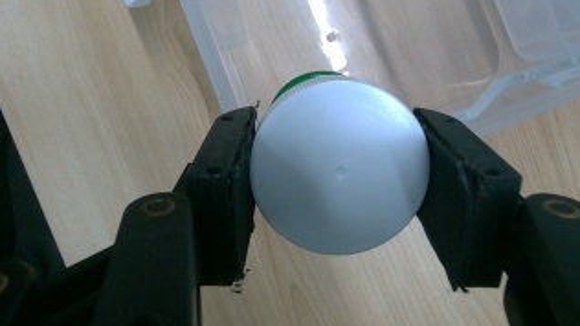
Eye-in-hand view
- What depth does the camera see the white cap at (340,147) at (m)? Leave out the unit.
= 0.082
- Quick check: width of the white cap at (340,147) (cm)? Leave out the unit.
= 3.8
